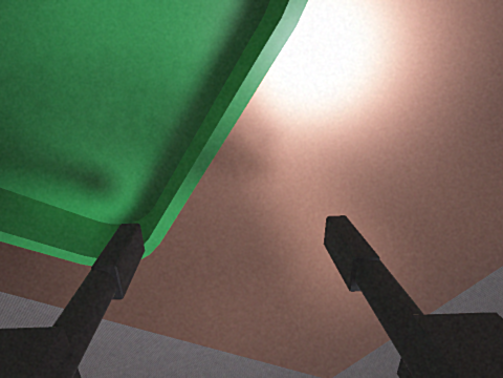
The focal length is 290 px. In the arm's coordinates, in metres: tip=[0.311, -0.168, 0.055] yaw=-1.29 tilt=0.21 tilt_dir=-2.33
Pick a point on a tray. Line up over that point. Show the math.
Tray: pixel (70, 111)
Spot straight below the gripper: (222, 178)
Gap right in the picture: about -0.069 m
Gap up in the picture: about 0.045 m
Picture right, in the arm's axes = (cos(yaw), sin(yaw)) = (cos(-1.29), sin(-1.29)) = (0.277, -0.961)
Picture up, in the arm's axes = (-sin(yaw), cos(yaw)) = (0.961, 0.277)
Move = gap right * picture right + gap up * picture up = -0.069 * (0.277, -0.961) + 0.045 * (0.961, 0.277) = (0.024, 0.079) m
Goal = tip + move = (0.311, -0.168) + (0.024, 0.079) = (0.335, -0.089) m
Length of the move = sqrt(0.024^2 + 0.079^2) = 0.083 m
Lined up to begin with (within 0.02 m)? 0.083 >= 0.02, so no
